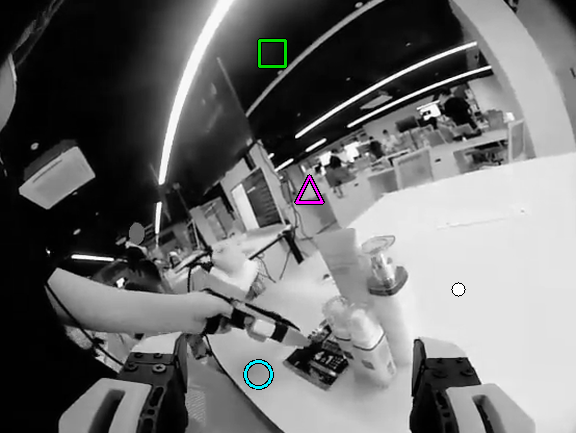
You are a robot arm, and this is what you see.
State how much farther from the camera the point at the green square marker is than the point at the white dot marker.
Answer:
2217 mm
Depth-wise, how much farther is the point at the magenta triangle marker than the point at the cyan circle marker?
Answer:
3363 mm
